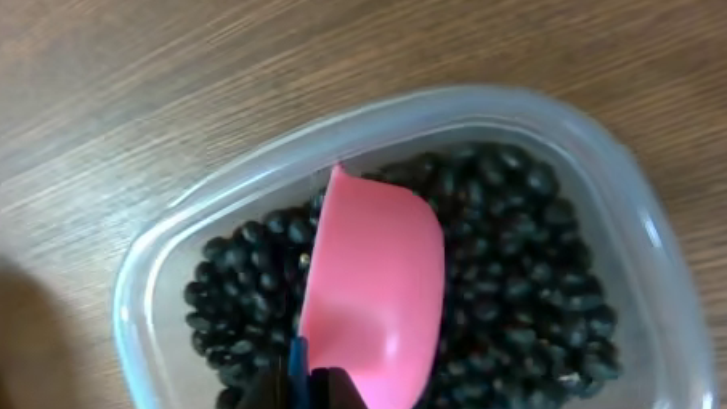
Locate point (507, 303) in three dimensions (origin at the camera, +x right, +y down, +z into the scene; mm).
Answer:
(47, 33, 180)

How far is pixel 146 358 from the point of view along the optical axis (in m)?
0.17

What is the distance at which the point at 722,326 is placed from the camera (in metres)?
0.19

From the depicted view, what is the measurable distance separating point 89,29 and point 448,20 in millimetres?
170

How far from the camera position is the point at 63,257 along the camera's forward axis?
0.841ft

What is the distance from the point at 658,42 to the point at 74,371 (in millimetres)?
301

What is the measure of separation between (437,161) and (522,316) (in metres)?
0.06

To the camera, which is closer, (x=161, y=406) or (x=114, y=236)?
(x=161, y=406)

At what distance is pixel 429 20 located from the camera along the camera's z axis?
0.20m

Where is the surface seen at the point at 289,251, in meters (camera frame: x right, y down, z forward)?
(-0.026, 0.016, 0.178)

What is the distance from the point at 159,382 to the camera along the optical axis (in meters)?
0.17

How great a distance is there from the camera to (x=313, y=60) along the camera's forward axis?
0.699 feet

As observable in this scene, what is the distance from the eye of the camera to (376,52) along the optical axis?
20.7cm

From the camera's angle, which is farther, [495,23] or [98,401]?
[98,401]

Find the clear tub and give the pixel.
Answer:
(153, 334)

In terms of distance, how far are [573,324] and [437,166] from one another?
6.3 centimetres

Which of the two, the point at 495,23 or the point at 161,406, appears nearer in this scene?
the point at 161,406

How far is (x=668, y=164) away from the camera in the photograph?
0.19m

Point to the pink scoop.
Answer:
[376,299]
